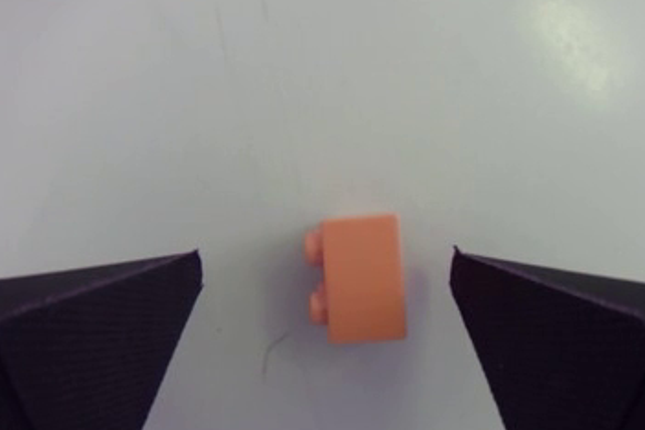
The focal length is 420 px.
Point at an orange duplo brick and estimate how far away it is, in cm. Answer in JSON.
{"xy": [351, 247], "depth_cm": 9.8}
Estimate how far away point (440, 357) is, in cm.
12.0
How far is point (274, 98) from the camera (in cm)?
13.6
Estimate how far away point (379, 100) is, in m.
0.133
